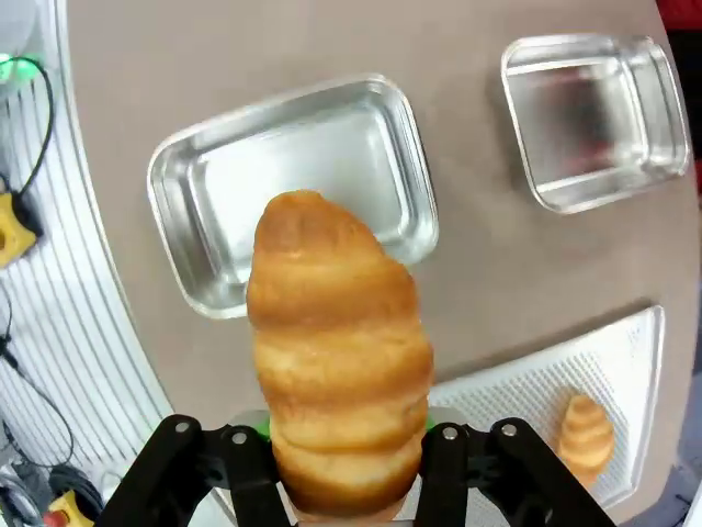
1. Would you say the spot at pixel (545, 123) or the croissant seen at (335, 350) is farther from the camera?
the spot at pixel (545, 123)
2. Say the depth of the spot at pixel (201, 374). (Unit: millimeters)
approx. 341 mm
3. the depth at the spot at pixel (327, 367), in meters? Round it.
approx. 0.09 m
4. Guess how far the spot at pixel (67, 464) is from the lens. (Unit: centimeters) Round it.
approx. 54 cm
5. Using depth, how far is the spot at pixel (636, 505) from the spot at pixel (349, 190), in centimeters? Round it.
approx. 64 cm
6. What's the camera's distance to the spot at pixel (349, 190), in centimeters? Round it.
approx. 30 cm
